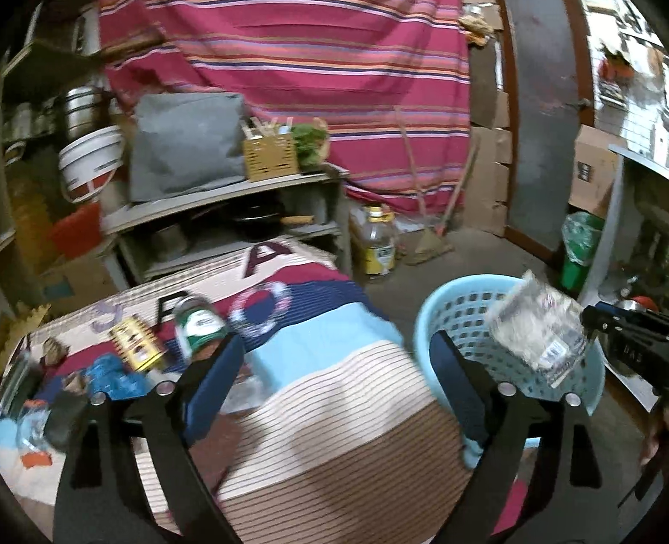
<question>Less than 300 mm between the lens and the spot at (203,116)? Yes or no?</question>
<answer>no</answer>
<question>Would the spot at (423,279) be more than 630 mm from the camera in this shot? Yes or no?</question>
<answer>yes</answer>
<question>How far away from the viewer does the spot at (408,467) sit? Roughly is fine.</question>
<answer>151 mm</answer>
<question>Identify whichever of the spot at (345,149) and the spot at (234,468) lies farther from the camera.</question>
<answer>the spot at (345,149)</answer>
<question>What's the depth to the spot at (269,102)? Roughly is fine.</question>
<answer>897 mm</answer>
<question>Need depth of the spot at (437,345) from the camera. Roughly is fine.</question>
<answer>101 mm</answer>
